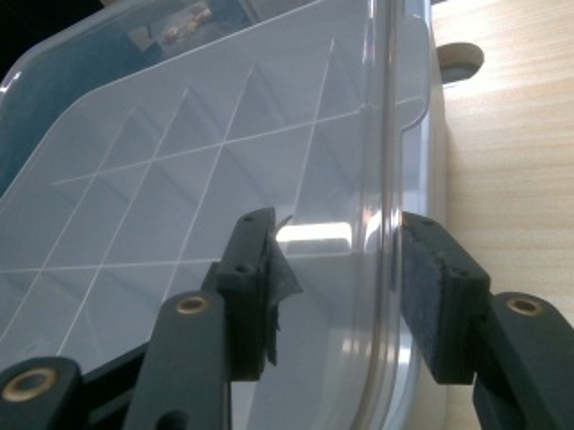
1. I need to know: is point (524, 137) over 20 inches from the camera? True or false?
false
2. What distance is point (241, 312) from the camera at?
3.0 inches
3. Given point (476, 296) and point (508, 262), return the one closer to the camera.
point (476, 296)
4. How far off is point (528, 214) from whoever took this picture?
7.4 inches
